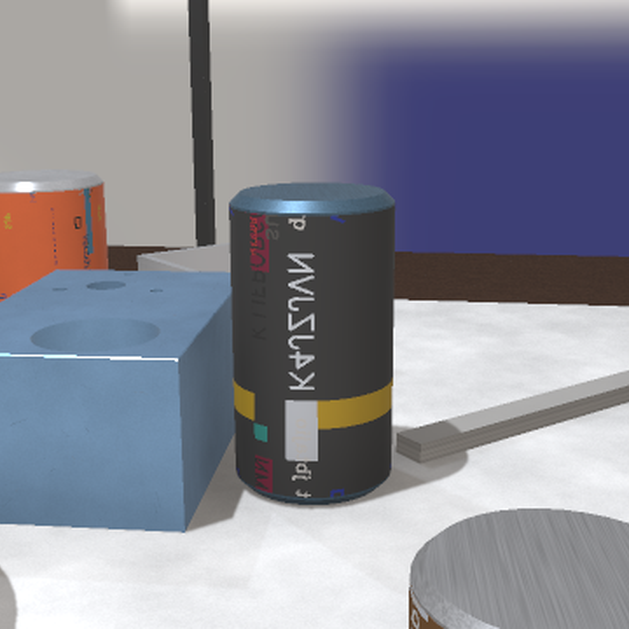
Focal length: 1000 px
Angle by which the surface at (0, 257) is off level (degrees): 90 degrees
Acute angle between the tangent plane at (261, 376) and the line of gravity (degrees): 0 degrees
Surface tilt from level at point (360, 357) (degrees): 90 degrees
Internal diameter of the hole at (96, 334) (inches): 2 in
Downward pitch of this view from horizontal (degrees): 14 degrees
